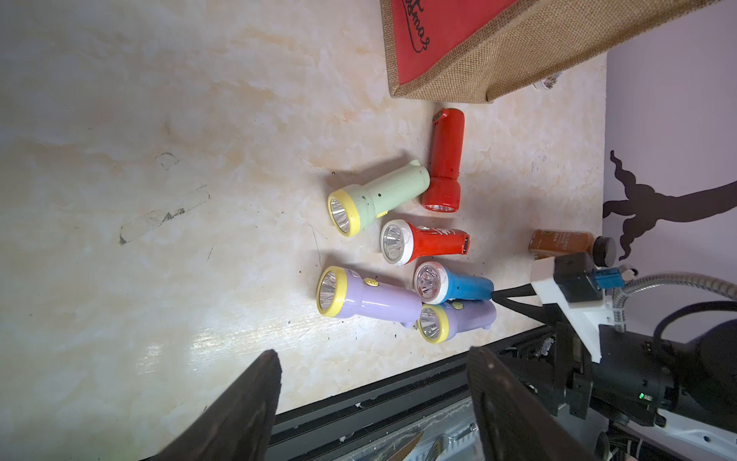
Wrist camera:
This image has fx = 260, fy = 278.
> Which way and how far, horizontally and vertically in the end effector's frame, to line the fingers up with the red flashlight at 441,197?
Right 0.084 metres, then down 0.027 metres
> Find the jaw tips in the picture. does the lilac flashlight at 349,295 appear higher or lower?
Higher
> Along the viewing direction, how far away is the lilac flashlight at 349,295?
About 0.241 metres
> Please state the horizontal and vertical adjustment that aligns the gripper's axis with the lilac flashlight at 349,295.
Left 0.020 metres, then down 0.078 metres
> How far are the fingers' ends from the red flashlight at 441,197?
About 0.240 metres
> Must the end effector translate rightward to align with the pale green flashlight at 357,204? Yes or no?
No
